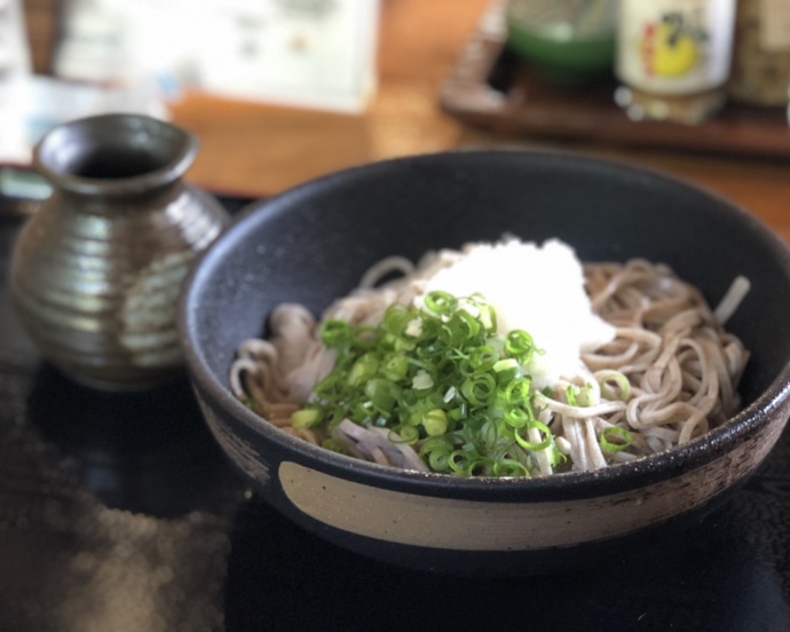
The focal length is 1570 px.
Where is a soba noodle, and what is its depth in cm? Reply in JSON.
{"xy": [578, 410], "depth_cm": 43.6}
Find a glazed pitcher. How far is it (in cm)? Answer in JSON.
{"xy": [112, 250], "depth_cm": 49.3}
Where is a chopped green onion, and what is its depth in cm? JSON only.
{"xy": [435, 386], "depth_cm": 43.9}
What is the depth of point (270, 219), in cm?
50.1
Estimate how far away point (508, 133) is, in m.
0.663
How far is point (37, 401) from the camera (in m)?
0.512
